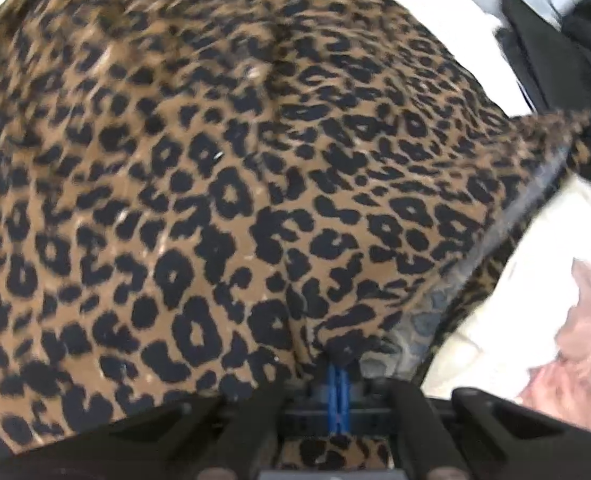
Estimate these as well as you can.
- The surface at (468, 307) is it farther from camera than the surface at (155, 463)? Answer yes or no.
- Yes.
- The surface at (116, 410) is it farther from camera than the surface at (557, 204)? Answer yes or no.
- No.
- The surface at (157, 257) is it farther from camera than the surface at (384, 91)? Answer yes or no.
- No.
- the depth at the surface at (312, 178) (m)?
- 0.242 m.
